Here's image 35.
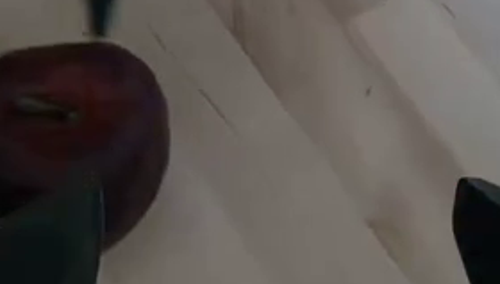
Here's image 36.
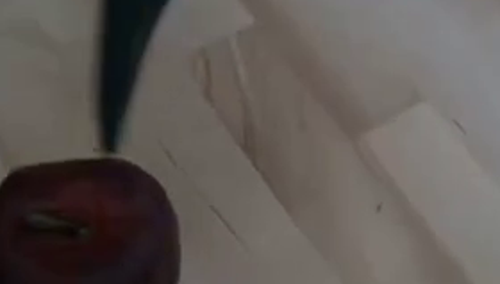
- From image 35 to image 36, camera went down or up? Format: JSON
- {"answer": "up"}
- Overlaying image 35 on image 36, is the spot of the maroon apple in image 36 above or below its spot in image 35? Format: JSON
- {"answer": "below"}
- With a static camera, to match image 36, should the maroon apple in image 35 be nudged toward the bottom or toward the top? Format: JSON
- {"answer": "toward the bottom"}
